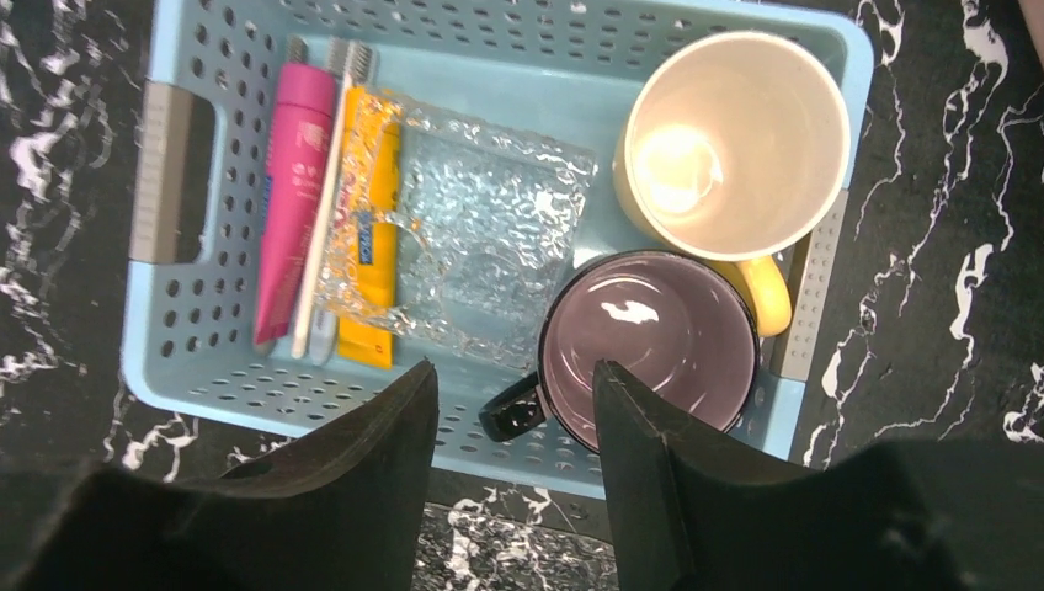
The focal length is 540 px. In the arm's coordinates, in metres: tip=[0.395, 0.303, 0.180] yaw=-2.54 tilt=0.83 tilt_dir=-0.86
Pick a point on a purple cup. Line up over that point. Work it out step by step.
Purple cup: at (646, 313)
Where the gripper would land: (538, 319)
Gap right in the picture ~ 0.051 m
Gap up in the picture ~ 0.009 m
Picture right, in the arm's axes = (cos(yaw), sin(yaw)) = (cos(-2.54), sin(-2.54)) = (-0.824, -0.566)
Picture up, in the arm's axes = (-sin(yaw), cos(yaw)) = (0.566, -0.824)
Move = gap right * picture right + gap up * picture up = 0.051 * (-0.824, -0.566) + 0.009 * (0.566, -0.824) = (-0.037, -0.036) m
New position = tip + move = (0.395, 0.303) + (-0.037, -0.036) = (0.358, 0.267) m
Distance to move = sqrt((-0.037)**2 + (-0.036)**2) = 0.052 m
Lined up before moving (within 0.02 m)? 0.052 >= 0.02, so no
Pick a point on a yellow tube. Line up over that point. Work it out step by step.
Yellow tube: at (363, 341)
Where the gripper would land: (538, 319)
Gap right in the picture ~ -0.098 m
Gap up in the picture ~ -0.013 m
Picture right, in the arm's axes = (cos(yaw), sin(yaw)) = (cos(-2.54), sin(-2.54)) = (-0.824, -0.566)
Picture up, in the arm's axes = (-sin(yaw), cos(yaw)) = (0.566, -0.824)
Move = gap right * picture right + gap up * picture up = -0.098 * (-0.824, -0.566) + (-0.013) * (0.566, -0.824) = (0.073, 0.066) m
New position = tip + move = (0.395, 0.303) + (0.073, 0.066) = (0.468, 0.369) m
Distance to move = sqrt(0.073**2 + 0.066**2) = 0.098 m
Lined up before moving (within 0.02 m)? 0.098 >= 0.02, so no
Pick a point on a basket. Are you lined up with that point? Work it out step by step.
Basket: at (534, 64)
Where the gripper would land: (538, 319)
Gap right in the picture ~ -0.001 m
Gap up in the picture ~ 0.139 m
Picture right, in the arm's axes = (cos(yaw), sin(yaw)) = (cos(-2.54), sin(-2.54)) = (-0.824, -0.566)
Picture up, in the arm's axes = (-sin(yaw), cos(yaw)) = (0.566, -0.824)
Move = gap right * picture right + gap up * picture up = -0.001 * (-0.824, -0.566) + 0.139 * (0.566, -0.824) = (0.079, -0.114) m
New position = tip + move = (0.395, 0.303) + (0.079, -0.114) = (0.474, 0.189) m
Distance to move = sqrt(0.079**2 + (-0.114)**2) = 0.139 m
Lined up (within 0.02 m)? 0.139 >= 0.02, so no
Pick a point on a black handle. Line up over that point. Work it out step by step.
Black handle: at (512, 413)
Where the gripper would land: (538, 319)
Gap right in the picture ~ -0.005 m
Gap up in the picture ~ -0.036 m
Picture right, in the arm's axes = (cos(yaw), sin(yaw)) = (cos(-2.54), sin(-2.54)) = (-0.824, -0.566)
Picture up, in the arm's axes = (-sin(yaw), cos(yaw)) = (0.566, -0.824)
Move = gap right * picture right + gap up * picture up = -0.005 * (-0.824, -0.566) + (-0.036) * (0.566, -0.824) = (-0.016, 0.032) m
New position = tip + move = (0.395, 0.303) + (-0.016, 0.032) = (0.379, 0.335) m
Distance to move = sqrt((-0.016)**2 + 0.032**2) = 0.036 m
Lined up before moving (within 0.02 m)? 0.036 >= 0.02, so no
